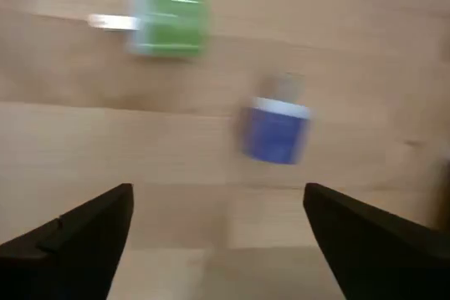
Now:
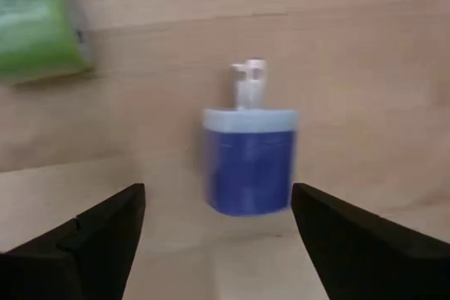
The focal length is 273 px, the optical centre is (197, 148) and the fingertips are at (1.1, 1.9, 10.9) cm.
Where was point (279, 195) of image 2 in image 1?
[287, 154]
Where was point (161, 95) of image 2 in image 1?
[225, 82]
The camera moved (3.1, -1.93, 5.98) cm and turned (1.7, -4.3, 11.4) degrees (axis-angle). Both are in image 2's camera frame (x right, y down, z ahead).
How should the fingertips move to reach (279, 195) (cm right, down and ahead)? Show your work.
In image 1: (287, 154)
Lens distortion: small
Without the rotation = (287, 154) rotated by (-1.7, 4.3, -11.4) degrees = (310, 142)
Shift in y = 142 − 195 = -53 px
Pixels from centre = 142 − 148 = -6 px
Depth = (focal length × move down − pixels from centre × move ahead) / shift = (273 × (-1.93) − (-6) × 5.98) / (-53) = (-526.89 − (-35.88)) / (-53) = -491.01 / (-53) = 9.3 cm
Right of the camera = (x − centre x) × depth / focal length = (279 − 197) × 9.3 / 273 = 2.8 cm
Down from the camera = (y − centre y) × depth / focal length = (195 − 148) × 9.3 / 273 = 1.6 cm
From the fingertips = (right, down, depth) − fingertips = (2.8, 1.6, 9.3) − (1.1, 1.9, 10.9) = (1.7, -0.3, -1.6) cm
Between the fingers? yes
